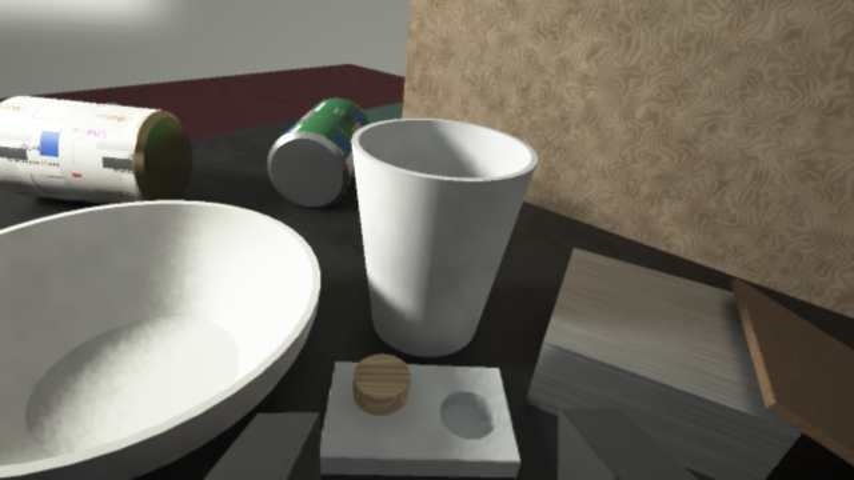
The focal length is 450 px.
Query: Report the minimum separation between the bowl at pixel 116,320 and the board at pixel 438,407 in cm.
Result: Approx. 2.3 cm
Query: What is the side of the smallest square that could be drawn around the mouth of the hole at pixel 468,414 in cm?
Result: Approx. 2.5 cm
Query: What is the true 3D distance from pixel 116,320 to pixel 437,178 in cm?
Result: Approx. 18.9 cm
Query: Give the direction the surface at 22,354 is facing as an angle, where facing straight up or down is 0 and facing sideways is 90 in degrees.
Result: Approx. 39 deg
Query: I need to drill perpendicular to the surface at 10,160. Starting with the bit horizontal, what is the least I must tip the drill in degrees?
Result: Approx. 7 deg
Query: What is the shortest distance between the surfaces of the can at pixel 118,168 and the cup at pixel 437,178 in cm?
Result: Approx. 18.0 cm
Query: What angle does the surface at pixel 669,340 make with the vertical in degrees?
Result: Approx. 90 deg
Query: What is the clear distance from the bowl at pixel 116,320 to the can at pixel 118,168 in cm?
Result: Approx. 7.6 cm
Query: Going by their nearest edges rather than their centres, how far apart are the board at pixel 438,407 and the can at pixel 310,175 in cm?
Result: Approx. 17.6 cm
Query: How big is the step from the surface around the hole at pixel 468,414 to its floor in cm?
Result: Approx. 0.9 cm
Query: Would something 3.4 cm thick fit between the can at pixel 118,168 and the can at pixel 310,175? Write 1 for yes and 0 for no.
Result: 1
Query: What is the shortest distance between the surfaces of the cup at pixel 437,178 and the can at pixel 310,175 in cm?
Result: Approx. 10.6 cm
